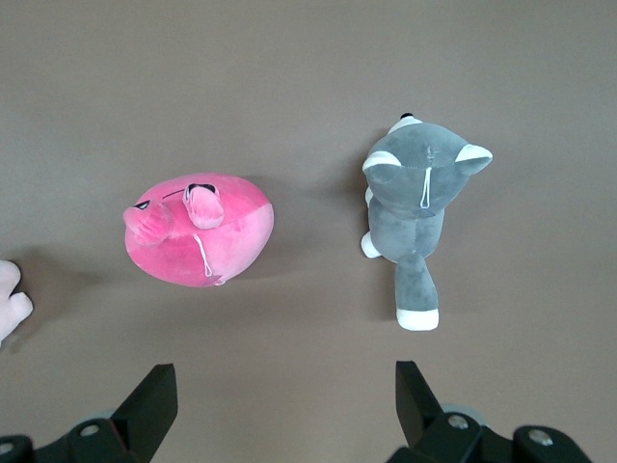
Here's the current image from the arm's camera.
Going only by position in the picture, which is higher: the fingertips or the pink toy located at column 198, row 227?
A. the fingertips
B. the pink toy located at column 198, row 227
B.
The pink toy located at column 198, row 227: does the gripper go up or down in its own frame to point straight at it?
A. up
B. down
A.
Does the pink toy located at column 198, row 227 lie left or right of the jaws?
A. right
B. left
B.
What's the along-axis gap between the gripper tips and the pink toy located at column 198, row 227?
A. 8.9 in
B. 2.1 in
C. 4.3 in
A.
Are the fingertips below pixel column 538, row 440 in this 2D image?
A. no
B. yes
A.
